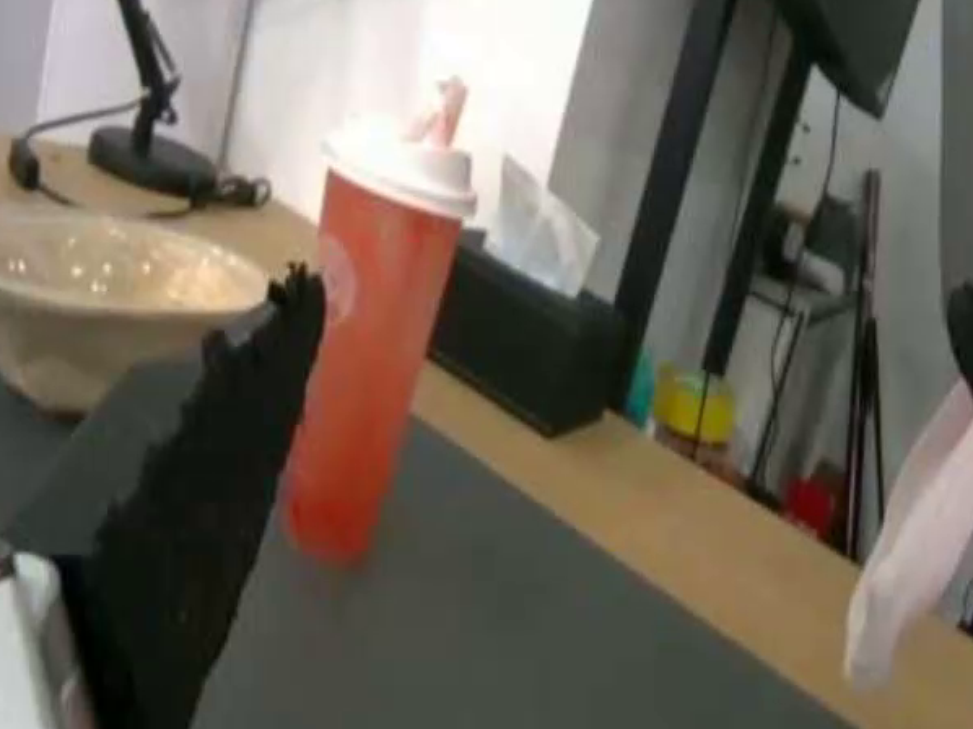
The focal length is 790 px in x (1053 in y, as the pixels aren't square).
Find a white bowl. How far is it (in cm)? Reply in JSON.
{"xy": [64, 342], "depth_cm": 46.0}
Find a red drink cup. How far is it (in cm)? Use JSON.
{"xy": [399, 199], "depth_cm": 41.3}
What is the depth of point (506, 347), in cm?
77.2
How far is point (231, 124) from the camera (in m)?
1.175
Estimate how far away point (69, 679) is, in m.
0.072
